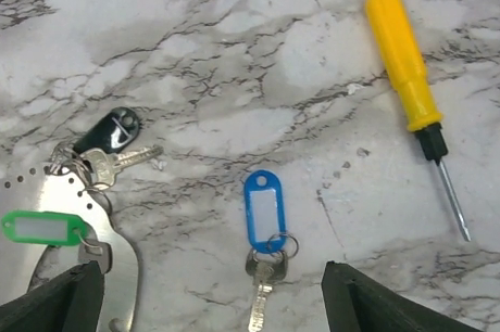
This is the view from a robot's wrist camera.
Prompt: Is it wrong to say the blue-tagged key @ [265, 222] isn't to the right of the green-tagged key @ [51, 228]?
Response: yes

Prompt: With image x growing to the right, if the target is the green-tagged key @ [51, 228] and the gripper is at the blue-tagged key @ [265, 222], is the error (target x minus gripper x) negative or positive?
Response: negative

